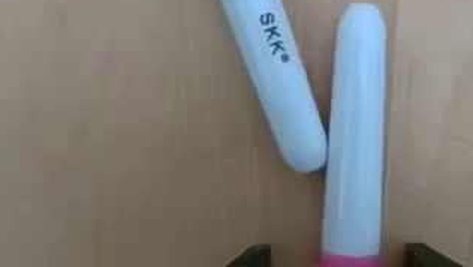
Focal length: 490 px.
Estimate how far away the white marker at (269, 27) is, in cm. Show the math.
Real span: about 1.0 cm
Endpoints: (238, 42), (287, 20)
Apparent span = sqrt((287 - 238)^2 + (42 - 20)^2) = 54 px
Distance from the camera = focal length * real span / apparent span = 490 * 1.0 / 54 = 9.1 cm
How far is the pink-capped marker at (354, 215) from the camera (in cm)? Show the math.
Real span: about 1.1 cm
Endpoints: (325, 213), (380, 217)
Apparent span = sqrt((380 - 325)^2 + (217 - 213)^2) = 55 px
Distance from the camera = focal length * real span / apparent span = 490 * 1.1 / 55 = 9.8 cm
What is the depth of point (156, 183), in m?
0.104
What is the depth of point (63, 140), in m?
0.104
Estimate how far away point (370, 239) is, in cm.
9.6
